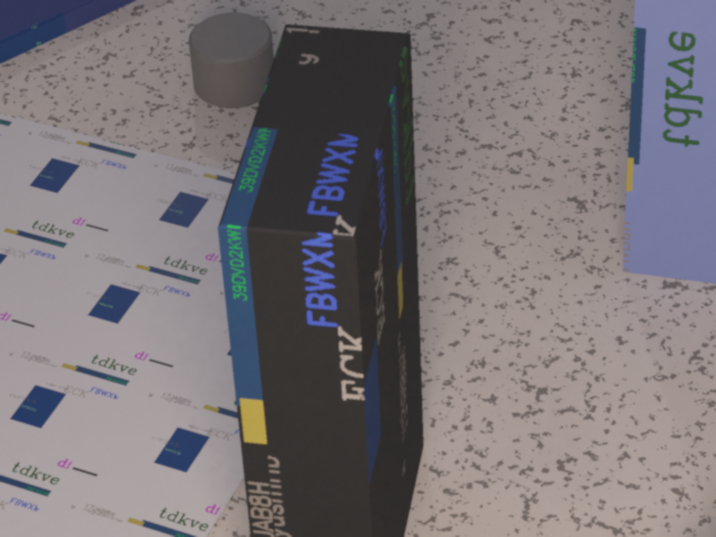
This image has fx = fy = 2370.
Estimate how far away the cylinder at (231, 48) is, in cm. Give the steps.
Actual size ≈ 4.0 cm
Opposite edges: (228, 12), (236, 108)
Size in the image = √((236 − 228)² + (108 − 12)²) = 96 px
Distance from the camera = focal length × actual size ÷ size in the image = 2370 × 4.0 ÷ 96 = 98.8 cm
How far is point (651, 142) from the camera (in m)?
0.830
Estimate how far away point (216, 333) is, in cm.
85.8
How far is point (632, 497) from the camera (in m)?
0.792
